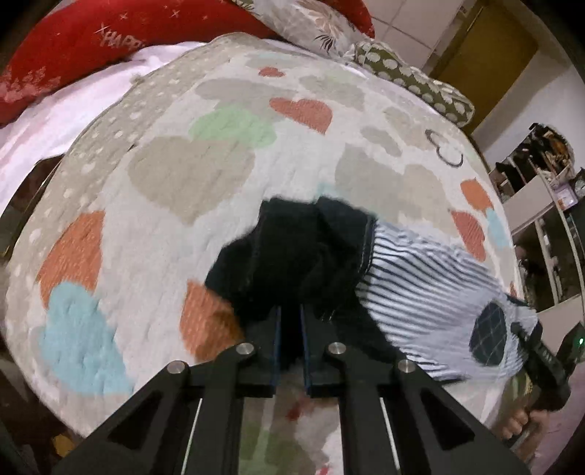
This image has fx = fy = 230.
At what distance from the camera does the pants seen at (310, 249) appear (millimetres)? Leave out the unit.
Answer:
127
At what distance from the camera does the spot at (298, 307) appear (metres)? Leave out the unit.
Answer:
0.117
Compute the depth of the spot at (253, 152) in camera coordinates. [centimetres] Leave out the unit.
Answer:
21.2
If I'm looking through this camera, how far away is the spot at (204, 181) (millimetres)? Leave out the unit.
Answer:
184
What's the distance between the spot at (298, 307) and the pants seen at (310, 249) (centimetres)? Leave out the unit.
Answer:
3.3
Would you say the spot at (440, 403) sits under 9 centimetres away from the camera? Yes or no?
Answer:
yes
